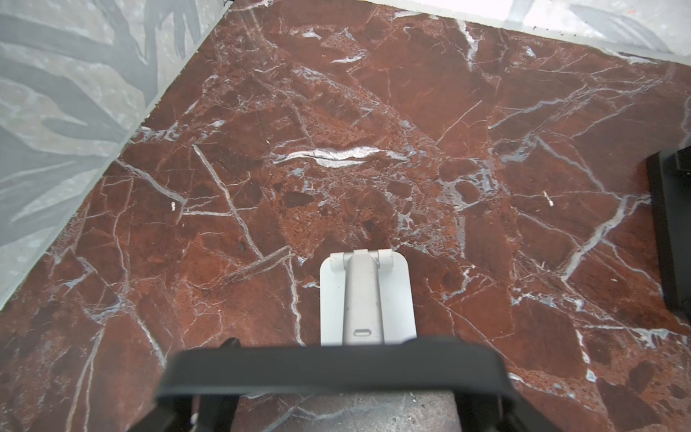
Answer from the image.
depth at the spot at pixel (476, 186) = 7.9 inches
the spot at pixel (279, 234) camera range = 8.2 inches
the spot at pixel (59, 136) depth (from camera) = 10.8 inches
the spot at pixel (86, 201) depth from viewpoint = 9.7 inches
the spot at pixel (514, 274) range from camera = 6.9 inches
